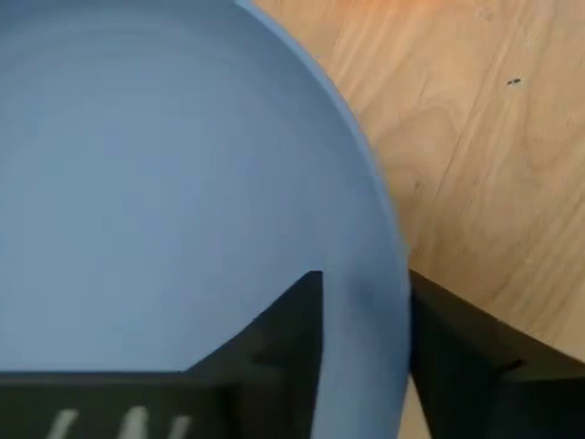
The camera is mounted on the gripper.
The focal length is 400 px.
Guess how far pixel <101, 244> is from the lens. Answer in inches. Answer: 5.2 in
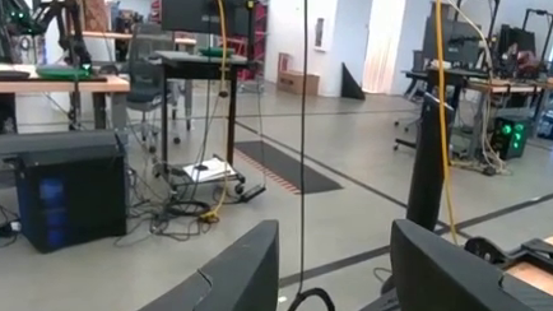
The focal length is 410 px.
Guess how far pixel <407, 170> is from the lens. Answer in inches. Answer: 155.7 in
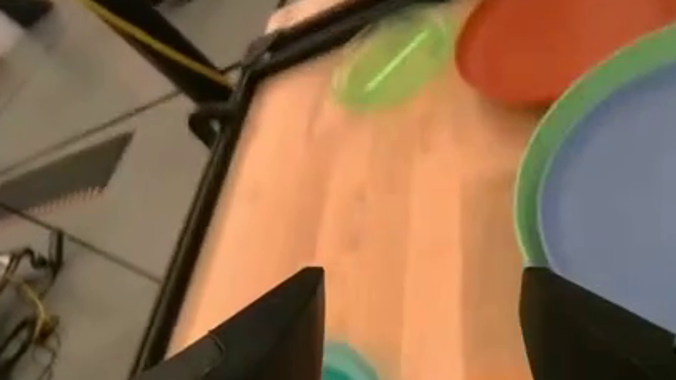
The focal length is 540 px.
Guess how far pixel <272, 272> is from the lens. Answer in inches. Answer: 19.6 in
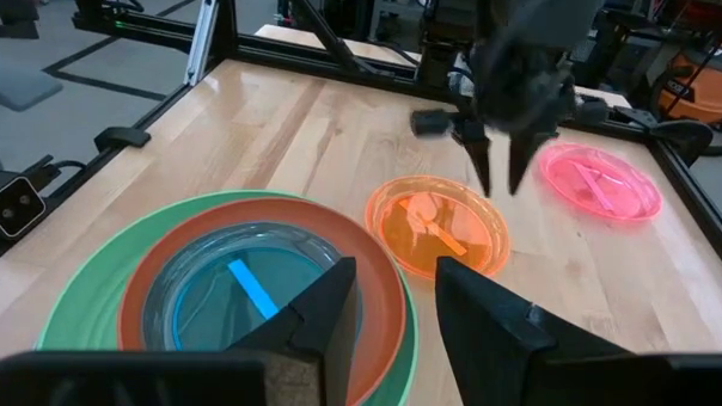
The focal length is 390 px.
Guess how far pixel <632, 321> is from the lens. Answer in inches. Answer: 14.6 in
